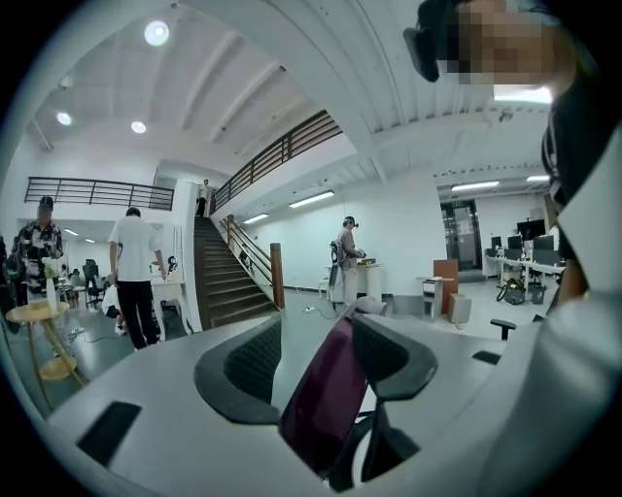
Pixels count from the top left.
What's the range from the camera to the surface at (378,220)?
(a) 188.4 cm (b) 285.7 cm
b
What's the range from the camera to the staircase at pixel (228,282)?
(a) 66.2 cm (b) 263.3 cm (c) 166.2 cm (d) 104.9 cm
b
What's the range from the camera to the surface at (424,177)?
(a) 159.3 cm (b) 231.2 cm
b
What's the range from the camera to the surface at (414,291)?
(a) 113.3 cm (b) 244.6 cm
b
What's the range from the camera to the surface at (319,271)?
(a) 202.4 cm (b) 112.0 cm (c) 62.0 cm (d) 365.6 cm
d
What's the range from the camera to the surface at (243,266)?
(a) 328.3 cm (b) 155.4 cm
a
